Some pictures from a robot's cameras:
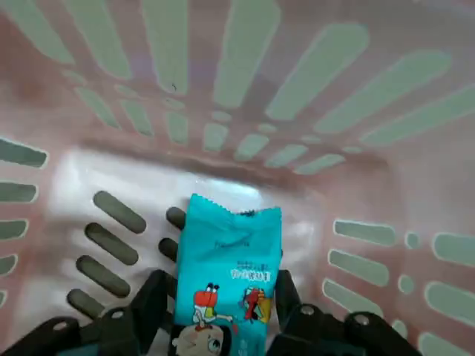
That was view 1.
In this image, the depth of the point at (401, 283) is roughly 10.9 cm.
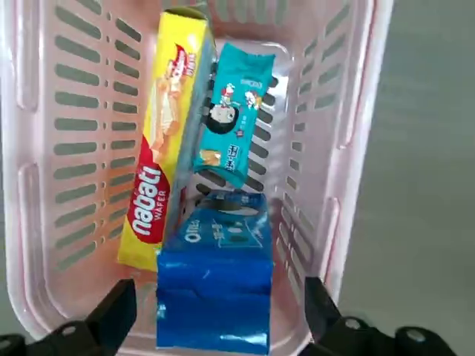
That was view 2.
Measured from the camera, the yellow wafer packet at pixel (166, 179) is 21.6 cm away.
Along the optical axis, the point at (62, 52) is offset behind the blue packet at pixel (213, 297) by 3.5 cm.
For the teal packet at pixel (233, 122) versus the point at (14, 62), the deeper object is the teal packet at pixel (233, 122).
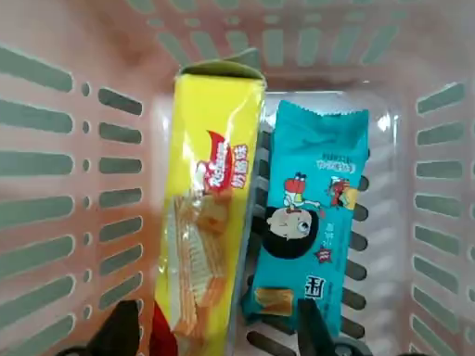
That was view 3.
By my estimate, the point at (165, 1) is 13.5 cm from the camera.
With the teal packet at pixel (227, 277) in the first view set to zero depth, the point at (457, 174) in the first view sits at -4.7 cm.
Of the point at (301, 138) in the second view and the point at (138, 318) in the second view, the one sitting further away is the point at (301, 138) in the second view.
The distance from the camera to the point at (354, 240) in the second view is 31.6 cm.
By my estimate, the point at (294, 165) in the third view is 18.6 cm from the camera.
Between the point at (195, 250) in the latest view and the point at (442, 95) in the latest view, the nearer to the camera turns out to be the point at (195, 250) in the latest view.
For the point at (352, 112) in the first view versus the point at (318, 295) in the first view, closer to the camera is the point at (352, 112) in the first view.
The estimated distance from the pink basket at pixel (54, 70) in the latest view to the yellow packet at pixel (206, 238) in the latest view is 8.7 cm.
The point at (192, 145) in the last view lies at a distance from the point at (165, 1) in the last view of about 5.6 cm.
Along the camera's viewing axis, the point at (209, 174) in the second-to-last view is 31.1 cm out.
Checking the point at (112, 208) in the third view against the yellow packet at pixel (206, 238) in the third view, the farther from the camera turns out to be the point at (112, 208) in the third view.
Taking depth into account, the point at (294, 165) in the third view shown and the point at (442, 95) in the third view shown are 7.6 cm apart.
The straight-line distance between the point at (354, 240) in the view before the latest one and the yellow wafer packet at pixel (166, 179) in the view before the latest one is 21.9 cm.
